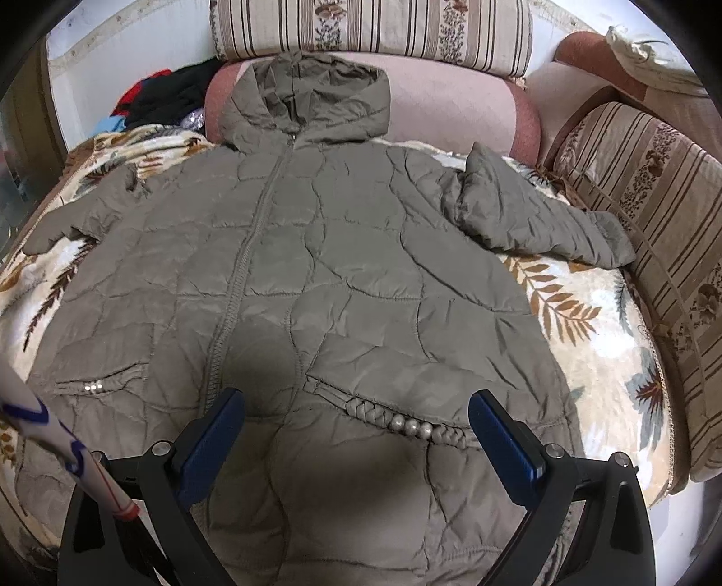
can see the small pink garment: No.
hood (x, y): x=307, y=104
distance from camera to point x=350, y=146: 0.388 m.
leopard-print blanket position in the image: No leopard-print blanket in this image.
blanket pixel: x=587, y=316
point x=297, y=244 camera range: 0.257 m.
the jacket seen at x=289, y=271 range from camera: 0.250 m.
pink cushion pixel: x=451, y=108
